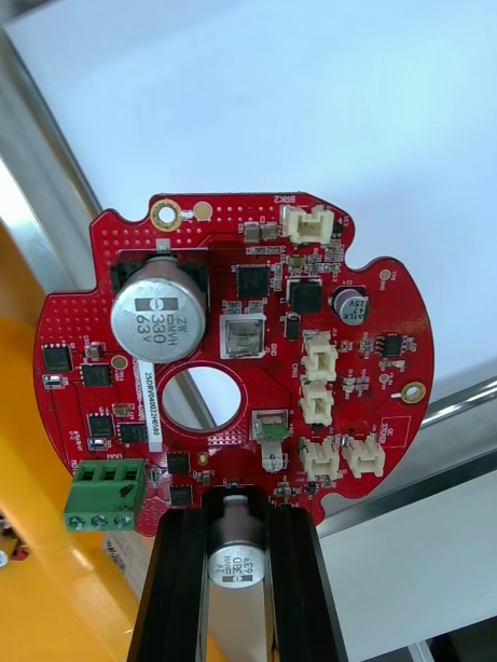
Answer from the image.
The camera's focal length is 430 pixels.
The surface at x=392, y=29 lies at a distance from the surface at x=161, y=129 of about 4 inches.
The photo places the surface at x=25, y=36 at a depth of 6 inches.
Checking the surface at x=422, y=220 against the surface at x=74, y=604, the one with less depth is the surface at x=74, y=604.
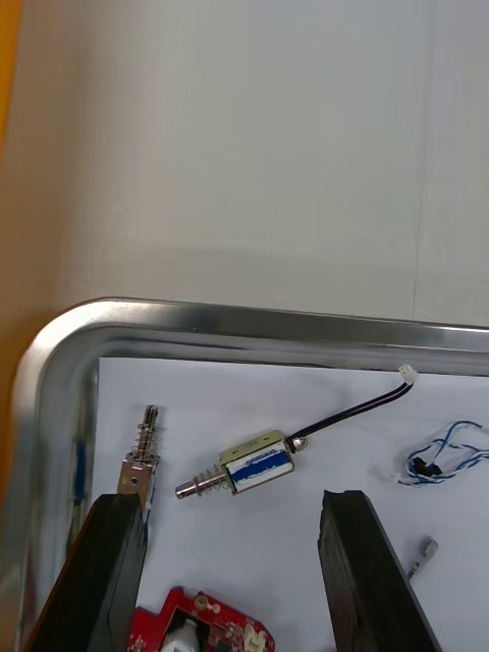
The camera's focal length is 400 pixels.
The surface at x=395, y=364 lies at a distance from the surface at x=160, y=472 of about 5 inches.
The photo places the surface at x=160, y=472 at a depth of 7 inches.
